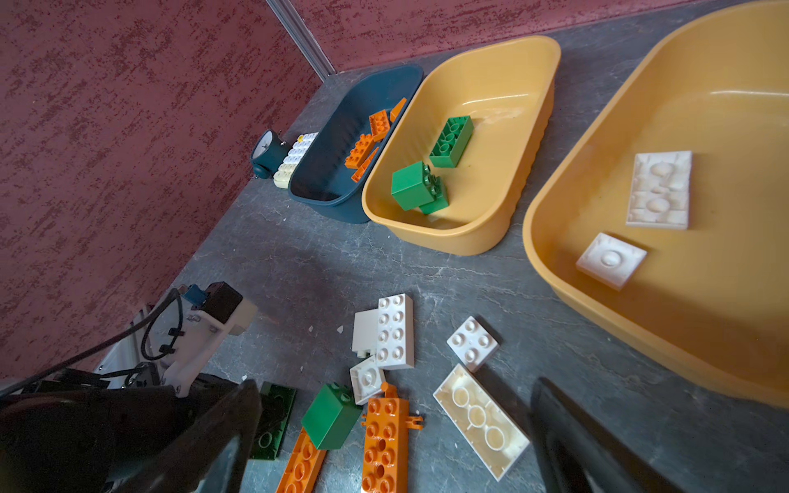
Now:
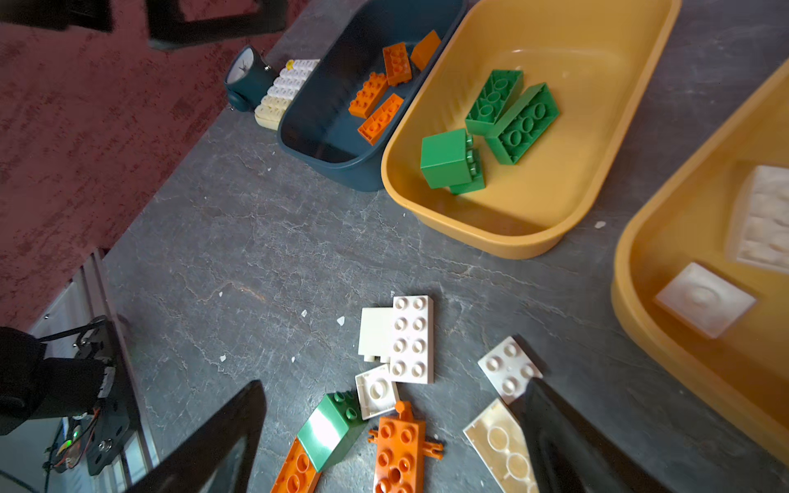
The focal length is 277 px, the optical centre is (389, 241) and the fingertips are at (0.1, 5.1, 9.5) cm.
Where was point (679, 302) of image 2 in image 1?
[595, 266]
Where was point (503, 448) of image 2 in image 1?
[464, 403]
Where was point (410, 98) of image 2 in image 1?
[383, 145]
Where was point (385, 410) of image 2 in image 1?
[373, 393]
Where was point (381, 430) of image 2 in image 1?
[369, 408]
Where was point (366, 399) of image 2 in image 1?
[359, 389]
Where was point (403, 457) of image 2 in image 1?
[386, 426]
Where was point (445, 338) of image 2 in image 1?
[423, 329]
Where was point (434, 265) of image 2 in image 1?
[413, 272]
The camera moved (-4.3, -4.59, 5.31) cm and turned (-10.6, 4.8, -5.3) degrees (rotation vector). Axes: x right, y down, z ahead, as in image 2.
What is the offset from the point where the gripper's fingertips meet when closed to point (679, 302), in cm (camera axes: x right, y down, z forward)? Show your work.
Match in image 1: (595, 266)
Lens distortion: small
Corrected for the turn = (595, 266) rotated by (10.6, -4.8, 5.3) degrees = (559, 231)
Parallax in x = 559 - 679 = -120 px
Pixels from centre = 559 - 389 = 170 px
Depth = (focal length × move right - pixels from centre × move ahead) / parallax = (277 × (-4.3) - 170 × 5.31) / (-120) = (-1191.1 - 902.7) / (-120) = -2093.8 / (-120) = 17.4 cm
Right of the camera ≈ 18.3 cm
Down from the camera ≈ 3.6 cm
Offset = (right, down, depth) - fingertips = (18.3, 3.6, 17.4) - (0.1, 5.1, 9.5) = (18.2, -1.5, 7.9) cm
Is that point where the fingertips would close? no
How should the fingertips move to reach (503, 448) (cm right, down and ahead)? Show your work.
Match in image 1: (464, 403)
Lens distortion: small
Corrected for the turn = (464, 403) rotated by (10.6, -4.8, 5.3) degrees = (423, 343)
Parallax in y = 343 - 448 = -105 px
Pixels from centre = 343 - 241 = 102 px
Depth = (focal length × move down - pixels from centre × move ahead) / parallax = (277 × (-4.59) - 102 × 5.31) / (-105) = (-1271.43 - 541.62) / (-105) = -1813.05 / (-105) = 17.3 cm
Right of the camera ≈ 7.1 cm
Down from the camera ≈ 12.1 cm
Offset = (right, down, depth) - fingertips = (7.1, 12.1, 17.3) - (0.1, 5.1, 9.5) = (7.0, 7.0, 7.8) cm
Is that point where the fingertips would close? no
